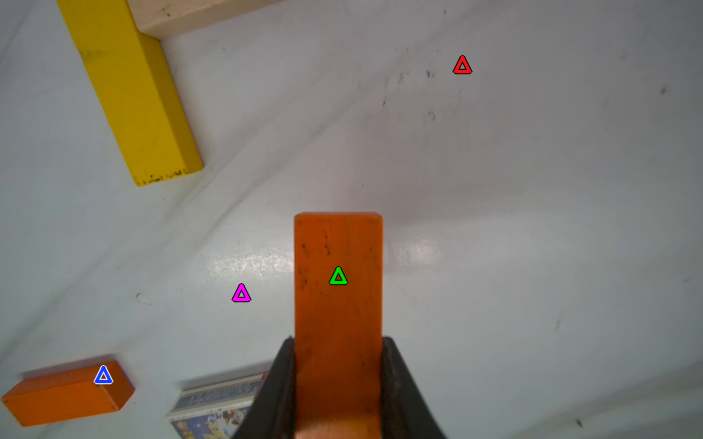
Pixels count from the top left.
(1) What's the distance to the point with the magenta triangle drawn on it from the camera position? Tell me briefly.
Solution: Depth: 6.2 inches.
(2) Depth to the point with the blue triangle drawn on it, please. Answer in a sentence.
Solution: That's 6.6 inches.
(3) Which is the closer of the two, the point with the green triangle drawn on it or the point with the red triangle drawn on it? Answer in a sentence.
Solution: It's the point with the green triangle drawn on it.
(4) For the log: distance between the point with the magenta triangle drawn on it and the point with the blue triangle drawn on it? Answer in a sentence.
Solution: It's about 4.5 inches.
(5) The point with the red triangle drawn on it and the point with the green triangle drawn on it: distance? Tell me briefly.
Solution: ~4.1 inches
